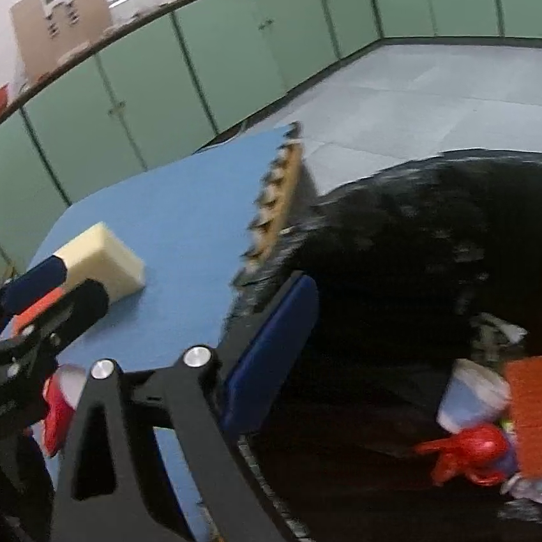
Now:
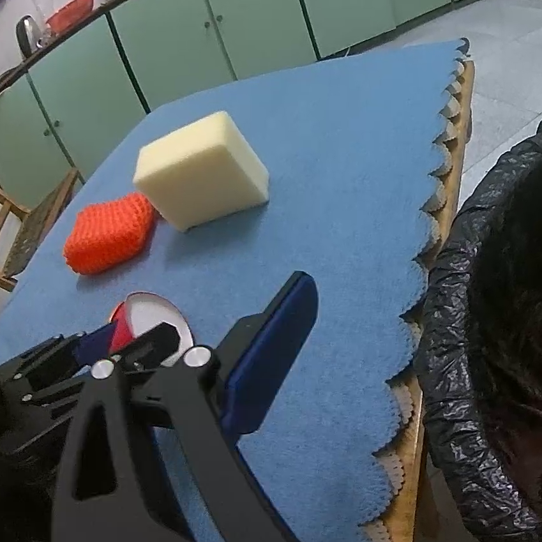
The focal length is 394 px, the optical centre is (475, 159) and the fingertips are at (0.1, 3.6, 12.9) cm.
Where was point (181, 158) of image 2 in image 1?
[77, 261]
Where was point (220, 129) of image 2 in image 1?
[100, 238]
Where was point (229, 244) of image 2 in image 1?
[123, 320]
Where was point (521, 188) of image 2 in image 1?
[289, 263]
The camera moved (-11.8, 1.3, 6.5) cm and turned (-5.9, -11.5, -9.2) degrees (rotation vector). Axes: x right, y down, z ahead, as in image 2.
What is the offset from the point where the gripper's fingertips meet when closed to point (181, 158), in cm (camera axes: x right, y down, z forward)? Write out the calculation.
Match in image 1: (77, 261)
Lens distortion: too large to triangulate
Depth by eye ≈ 21.4 cm
Right of the camera ≈ -20.1 cm
Down from the camera ≈ -0.1 cm
From the fingertips = (right, down, depth) - fingertips = (-20.1, -0.1, 21.4) - (0.1, 3.6, 12.9) = (-20.2, -3.7, 8.5) cm
Would the fingertips close on that exact spot? no
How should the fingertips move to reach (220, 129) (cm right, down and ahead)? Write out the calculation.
Match in image 1: (100, 238)
Lens distortion: too large to triangulate
Depth by eye ≈ 22.7 cm
Right of the camera ≈ -17.4 cm
Down from the camera ≈ -2.0 cm
From the fingertips = (right, down, depth) - fingertips = (-17.4, -2.0, 22.7) - (0.1, 3.6, 12.9) = (-17.5, -5.6, 9.8) cm
Would the fingertips close on that exact spot? no
